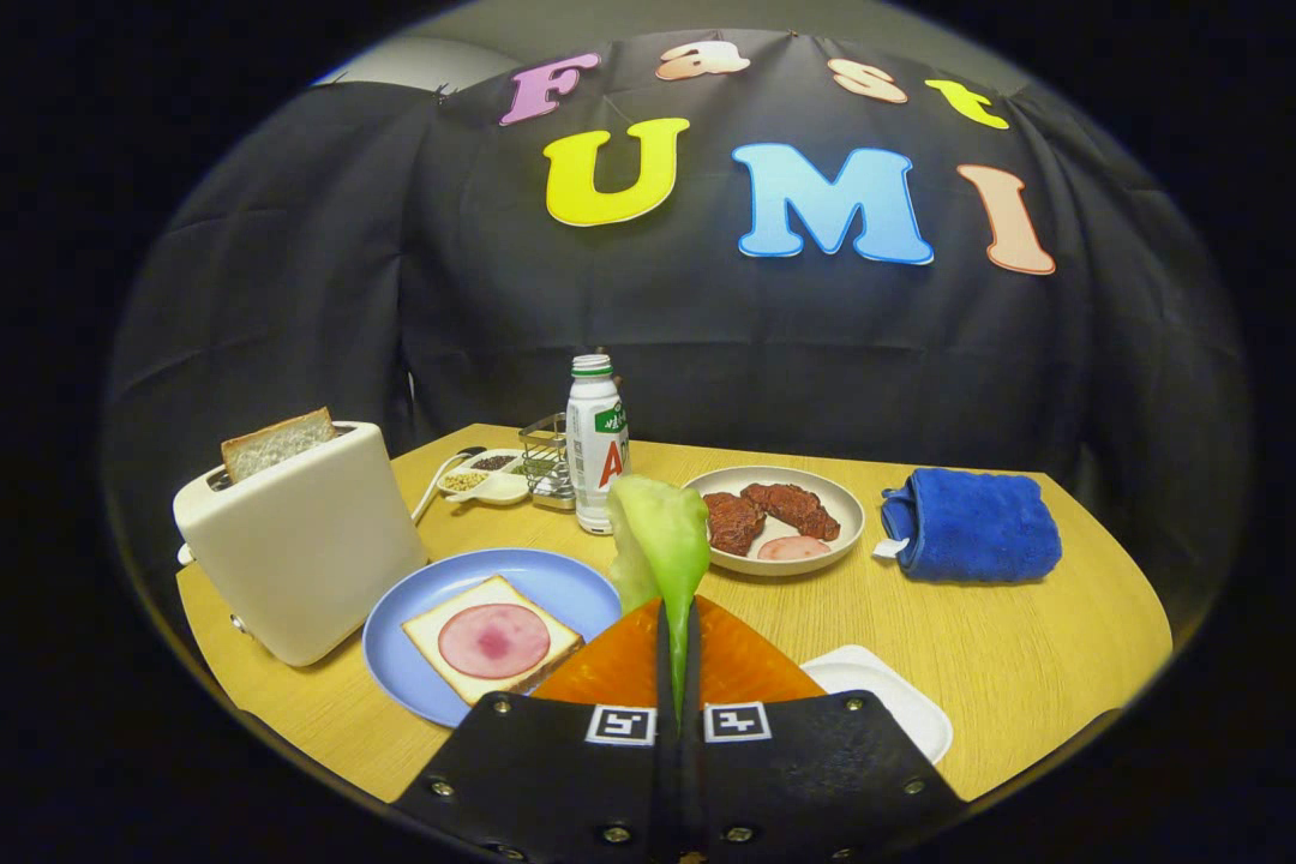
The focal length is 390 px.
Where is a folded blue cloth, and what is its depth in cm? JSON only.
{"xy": [971, 525], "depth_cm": 27.6}
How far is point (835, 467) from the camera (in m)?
0.562
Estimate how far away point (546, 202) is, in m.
0.613
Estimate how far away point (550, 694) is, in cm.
7.2
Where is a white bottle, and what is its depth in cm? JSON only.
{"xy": [594, 443], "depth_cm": 37.4}
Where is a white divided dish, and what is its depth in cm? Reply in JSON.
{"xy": [485, 473], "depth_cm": 51.3}
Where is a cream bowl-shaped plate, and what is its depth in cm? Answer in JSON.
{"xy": [852, 510], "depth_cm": 39.1}
